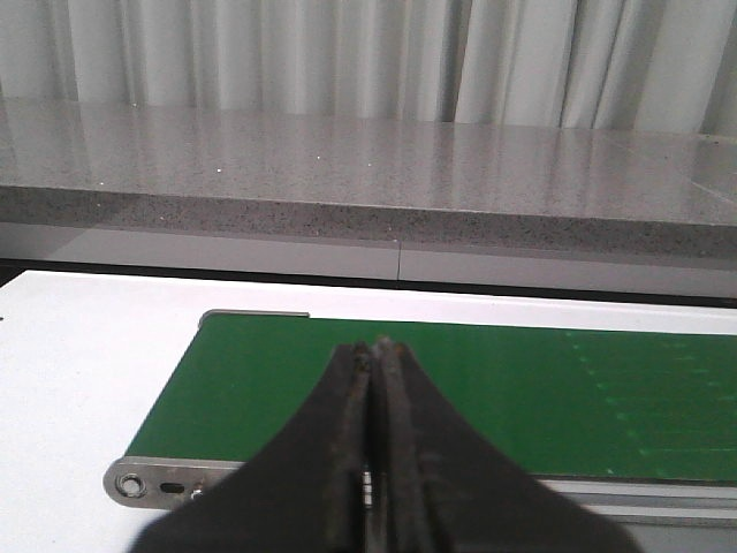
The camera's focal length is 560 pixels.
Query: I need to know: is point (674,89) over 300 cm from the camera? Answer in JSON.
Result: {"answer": false}
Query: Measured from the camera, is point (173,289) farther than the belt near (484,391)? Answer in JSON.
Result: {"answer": true}
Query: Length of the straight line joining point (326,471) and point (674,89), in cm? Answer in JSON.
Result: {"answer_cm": 130.1}
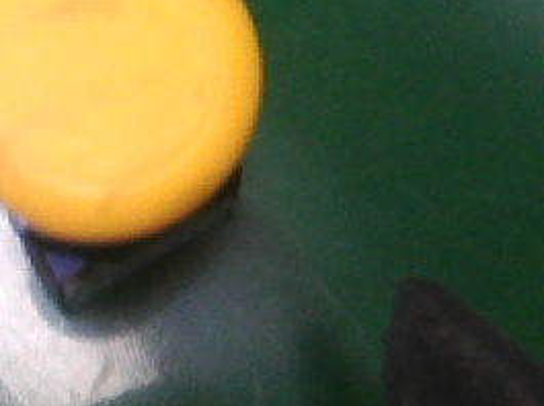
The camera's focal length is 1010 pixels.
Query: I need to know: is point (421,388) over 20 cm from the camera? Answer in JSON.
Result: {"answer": false}
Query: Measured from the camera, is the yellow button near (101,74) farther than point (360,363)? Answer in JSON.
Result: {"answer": false}
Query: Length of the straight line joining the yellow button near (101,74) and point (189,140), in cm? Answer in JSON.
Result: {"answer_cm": 1.3}
